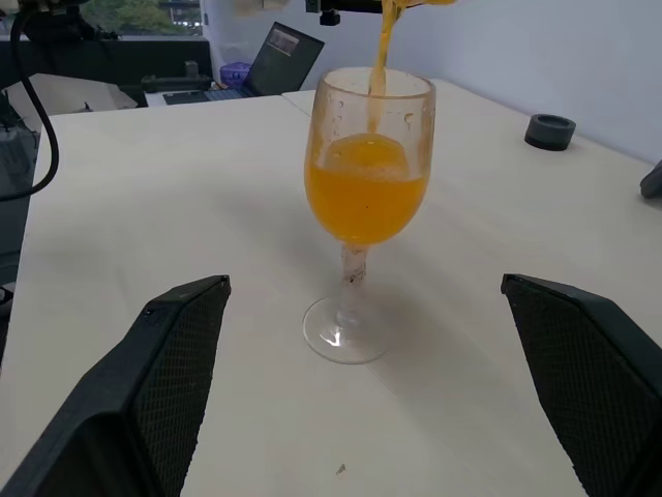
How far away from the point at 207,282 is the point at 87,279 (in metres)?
0.269

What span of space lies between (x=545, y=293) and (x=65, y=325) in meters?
0.296

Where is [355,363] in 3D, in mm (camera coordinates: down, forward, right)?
(72, 267, 21)

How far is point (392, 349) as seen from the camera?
27.9 cm

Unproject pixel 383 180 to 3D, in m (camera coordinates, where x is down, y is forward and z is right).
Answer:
(-0.036, 0.200, 0.029)

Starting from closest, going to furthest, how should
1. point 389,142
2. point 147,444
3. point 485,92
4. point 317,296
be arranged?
point 147,444 < point 389,142 < point 317,296 < point 485,92

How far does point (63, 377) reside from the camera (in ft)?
0.800

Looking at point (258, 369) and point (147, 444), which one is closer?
point (147, 444)

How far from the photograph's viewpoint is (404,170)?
0.663 feet

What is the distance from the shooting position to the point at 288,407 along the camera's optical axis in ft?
0.775

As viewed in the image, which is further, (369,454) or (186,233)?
(186,233)

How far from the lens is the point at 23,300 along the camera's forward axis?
29.2cm

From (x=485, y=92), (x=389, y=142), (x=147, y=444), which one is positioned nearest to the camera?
(x=147, y=444)

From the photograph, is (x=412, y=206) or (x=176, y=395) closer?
(x=176, y=395)

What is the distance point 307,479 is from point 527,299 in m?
0.161

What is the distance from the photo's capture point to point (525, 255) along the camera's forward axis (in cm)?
38.0

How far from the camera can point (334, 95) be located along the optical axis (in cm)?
18.9

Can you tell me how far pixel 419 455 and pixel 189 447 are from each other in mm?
181

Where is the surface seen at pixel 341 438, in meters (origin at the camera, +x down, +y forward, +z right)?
(0.102, 0.224, 0.010)

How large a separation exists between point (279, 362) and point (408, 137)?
6.25 inches

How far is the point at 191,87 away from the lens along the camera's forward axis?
1.012 m

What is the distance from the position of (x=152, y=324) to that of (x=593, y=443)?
79mm

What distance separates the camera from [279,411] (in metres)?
0.234
